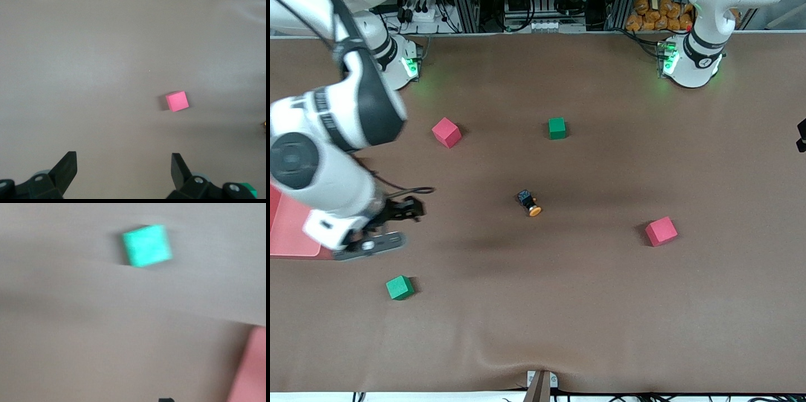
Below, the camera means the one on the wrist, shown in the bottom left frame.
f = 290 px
What is the Euclidean distance between the point at 64,247 and the green cube at 145,245?
12.5 centimeters

Find which of the green cube at 145,245 and the point at 128,346 lies farther from the camera.
The point at 128,346

depth from camera for the point at 264,280
48.8 centimeters

Need the closer of the point at 64,247 and the point at 194,397 to the camera.
The point at 64,247

How much is the distance from the point at 128,346 to the point at 56,342?
11.9 centimeters

Between the point at 264,280 and the point at 195,236, what's the distance?
13.5 centimeters

Tell me the distance from the camera to the point at 56,342.
45.5 centimeters

How much distance separates the camera from the point at 110,216?
42.8 centimeters

